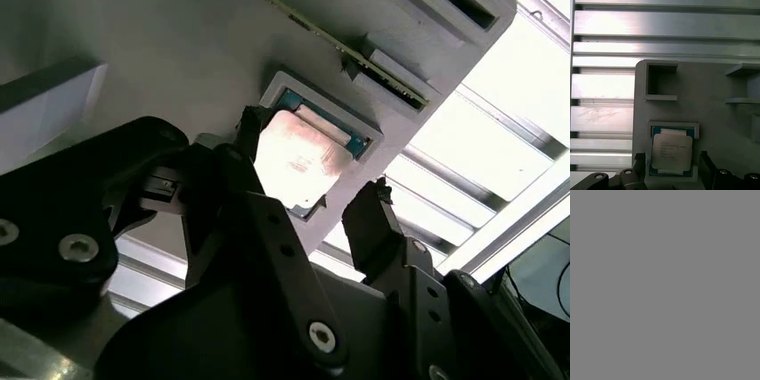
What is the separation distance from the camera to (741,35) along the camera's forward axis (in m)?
0.20

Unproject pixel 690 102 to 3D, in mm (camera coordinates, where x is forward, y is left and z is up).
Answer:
(186, -31, -9)

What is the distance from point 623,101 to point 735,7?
0.18 meters

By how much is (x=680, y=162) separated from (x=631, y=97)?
9.4 cm

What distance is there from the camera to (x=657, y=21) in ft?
0.65

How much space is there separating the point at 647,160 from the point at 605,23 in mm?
173

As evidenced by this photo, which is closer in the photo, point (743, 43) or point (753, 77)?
point (753, 77)

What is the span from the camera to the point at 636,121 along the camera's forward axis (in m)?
0.18

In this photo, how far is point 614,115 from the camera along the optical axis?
191 mm

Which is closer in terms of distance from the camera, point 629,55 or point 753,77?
point 753,77

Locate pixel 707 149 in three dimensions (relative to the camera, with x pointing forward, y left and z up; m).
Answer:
(0.185, -0.050, -0.064)

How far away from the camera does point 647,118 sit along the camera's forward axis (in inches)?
7.26

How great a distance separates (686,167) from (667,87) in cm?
9.2

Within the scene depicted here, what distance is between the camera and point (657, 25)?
19.7 cm

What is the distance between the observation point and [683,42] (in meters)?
0.20

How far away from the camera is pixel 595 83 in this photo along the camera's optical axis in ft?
0.63

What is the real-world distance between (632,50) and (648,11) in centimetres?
5.5

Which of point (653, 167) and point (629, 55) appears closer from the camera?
point (653, 167)

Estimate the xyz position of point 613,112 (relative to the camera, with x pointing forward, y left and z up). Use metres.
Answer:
(0.191, 0.063, -0.022)

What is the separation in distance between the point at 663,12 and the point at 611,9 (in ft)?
0.22

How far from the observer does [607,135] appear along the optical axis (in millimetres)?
191
